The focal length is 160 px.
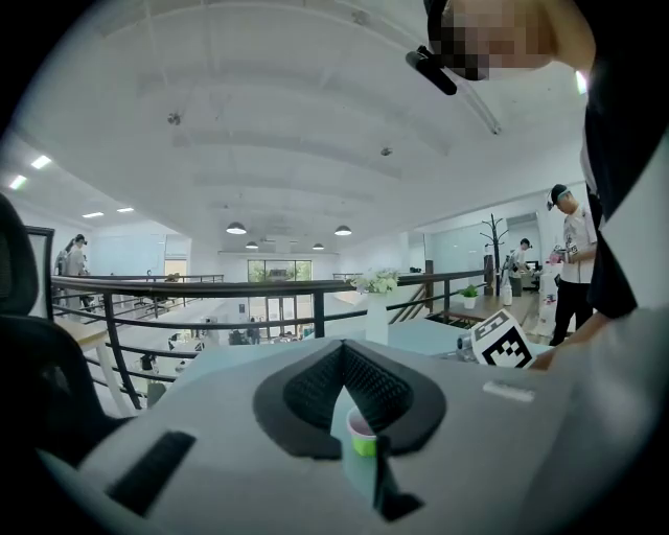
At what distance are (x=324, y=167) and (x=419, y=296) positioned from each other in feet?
12.113

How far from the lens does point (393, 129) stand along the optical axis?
218.6 cm

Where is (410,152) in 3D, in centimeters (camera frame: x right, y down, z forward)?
(153.7, -246.7, 276.7)

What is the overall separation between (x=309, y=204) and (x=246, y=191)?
1986 millimetres

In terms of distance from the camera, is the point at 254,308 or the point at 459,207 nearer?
the point at 459,207

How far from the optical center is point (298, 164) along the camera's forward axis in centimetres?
319.0

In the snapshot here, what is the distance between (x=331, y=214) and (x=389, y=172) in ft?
8.395

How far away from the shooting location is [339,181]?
3964 millimetres

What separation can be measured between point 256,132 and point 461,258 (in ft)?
19.066

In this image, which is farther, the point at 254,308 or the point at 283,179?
the point at 254,308

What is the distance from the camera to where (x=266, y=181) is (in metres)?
3.655

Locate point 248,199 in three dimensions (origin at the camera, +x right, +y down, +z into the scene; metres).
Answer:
(-2.711, -2.038, 4.139)

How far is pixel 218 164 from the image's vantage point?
105.00 inches

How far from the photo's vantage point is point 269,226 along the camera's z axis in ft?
18.213

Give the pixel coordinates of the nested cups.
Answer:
(361, 434)

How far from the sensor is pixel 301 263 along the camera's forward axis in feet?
20.115

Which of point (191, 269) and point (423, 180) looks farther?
point (191, 269)

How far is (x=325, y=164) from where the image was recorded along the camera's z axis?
3265 millimetres
